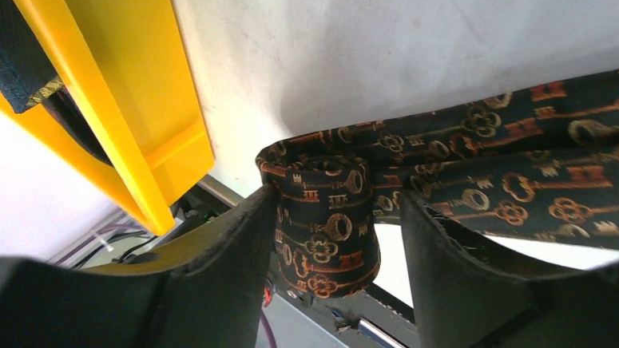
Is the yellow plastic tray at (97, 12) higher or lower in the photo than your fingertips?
The yellow plastic tray at (97, 12) is higher in the photo.
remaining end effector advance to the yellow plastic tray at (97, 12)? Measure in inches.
2.0 inches ahead.
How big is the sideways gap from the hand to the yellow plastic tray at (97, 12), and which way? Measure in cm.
Just about 9.6 centimeters to the left.
